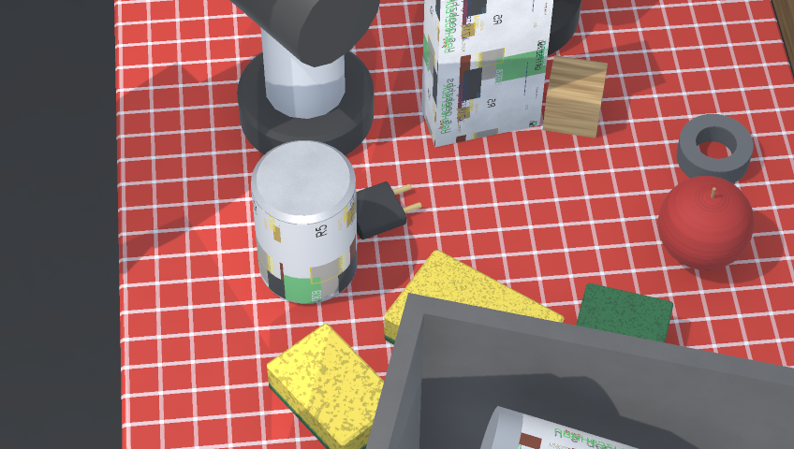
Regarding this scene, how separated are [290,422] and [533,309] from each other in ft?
0.630

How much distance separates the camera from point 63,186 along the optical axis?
7.579 feet

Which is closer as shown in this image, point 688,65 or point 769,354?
point 769,354

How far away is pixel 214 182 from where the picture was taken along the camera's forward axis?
1.431 meters

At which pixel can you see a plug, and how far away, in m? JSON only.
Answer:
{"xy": [380, 210], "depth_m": 1.398}

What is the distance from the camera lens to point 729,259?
1.354m

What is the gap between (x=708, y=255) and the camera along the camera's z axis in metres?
1.346

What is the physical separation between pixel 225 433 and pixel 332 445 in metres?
0.081

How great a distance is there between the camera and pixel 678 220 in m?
1.346

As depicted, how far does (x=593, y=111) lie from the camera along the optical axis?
4.701 feet

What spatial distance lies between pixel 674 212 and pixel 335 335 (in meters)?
0.265

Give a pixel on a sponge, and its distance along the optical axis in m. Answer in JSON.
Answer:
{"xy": [328, 388], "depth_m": 1.288}

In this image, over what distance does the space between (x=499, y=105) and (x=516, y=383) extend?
34.6cm

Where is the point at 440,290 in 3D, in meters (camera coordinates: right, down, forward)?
(0.032, 0.048, 1.336)

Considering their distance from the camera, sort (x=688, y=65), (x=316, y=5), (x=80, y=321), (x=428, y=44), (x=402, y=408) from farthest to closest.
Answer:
(x=80, y=321) → (x=688, y=65) → (x=428, y=44) → (x=316, y=5) → (x=402, y=408)

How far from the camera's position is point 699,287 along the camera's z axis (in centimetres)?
137.7

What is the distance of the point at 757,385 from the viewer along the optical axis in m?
1.082

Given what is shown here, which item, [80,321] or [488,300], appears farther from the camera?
[80,321]

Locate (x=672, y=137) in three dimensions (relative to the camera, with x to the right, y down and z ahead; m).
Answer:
(0.219, -0.069, 1.459)
